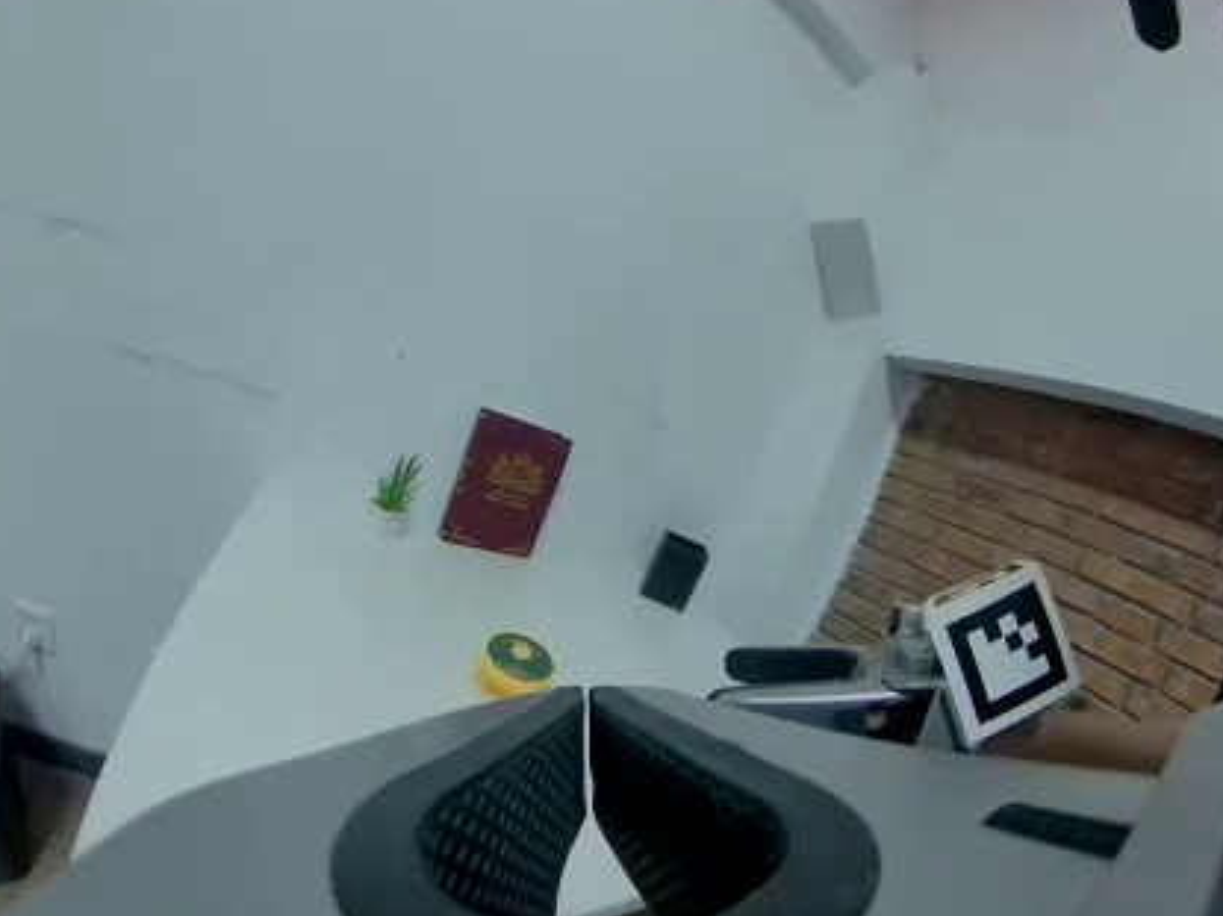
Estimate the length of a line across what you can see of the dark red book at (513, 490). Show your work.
Physical size ≈ 16.0 cm
Opposite edges: (458, 472), (550, 503)
Size in pixels = √((550 − 458)² + (503 − 472)²) = 97 px
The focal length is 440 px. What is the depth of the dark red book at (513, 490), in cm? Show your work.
Distance = focal length × physical size ÷ size in pixels = 440 × 16.0 ÷ 97 = 72.6 cm
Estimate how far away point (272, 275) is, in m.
0.51
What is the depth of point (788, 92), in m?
0.75
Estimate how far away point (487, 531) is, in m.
0.71
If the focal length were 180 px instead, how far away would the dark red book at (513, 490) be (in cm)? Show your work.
Distance = focal length × physical size ÷ size in pixels = 180 × 16.0 ÷ 97 = 29.7 cm
